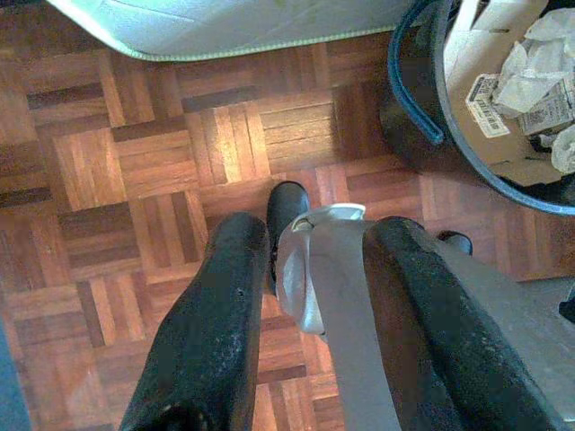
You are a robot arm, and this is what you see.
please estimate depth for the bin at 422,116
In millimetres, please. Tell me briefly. Close to 368 mm.
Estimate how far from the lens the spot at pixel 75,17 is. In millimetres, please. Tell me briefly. That's 373 mm.
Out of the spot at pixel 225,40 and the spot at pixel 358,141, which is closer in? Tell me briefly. The spot at pixel 225,40 sits closer.
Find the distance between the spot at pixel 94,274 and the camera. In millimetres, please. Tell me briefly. 646 mm or so.
